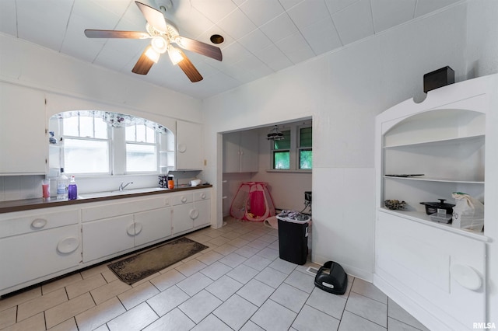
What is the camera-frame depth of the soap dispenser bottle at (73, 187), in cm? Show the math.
Edge pixels: (72, 175), (72, 200)
Actual size across the view ≈ 30.3 cm
Apparent size = 200 - 175 = 25 px
Focal length ≈ 180 px
Distance from the camera = focal length · actual size / apparent size = 180 · 30.3 / 25 = 218.2 cm
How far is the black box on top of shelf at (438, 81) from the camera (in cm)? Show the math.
Edge pixels: (423, 84), (454, 72)
Actual size across the view ≈ 27.2 cm
Apparent size = √((454 - 423)² + (84 - 72)²) = 33 px
Distance from the camera = focal length · actual size / apparent size = 180 · 27.2 / 33 = 148.4 cm
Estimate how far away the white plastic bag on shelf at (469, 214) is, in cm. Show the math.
Edge pixels: (467, 194), (468, 230)
Actual size across the view ≈ 26.0 cm
Apparent size = √((468 - 467)² + (230 - 194)²) = 36 px
Distance from the camera = focal length · actual size / apparent size = 180 · 26.0 / 36 = 130.0 cm
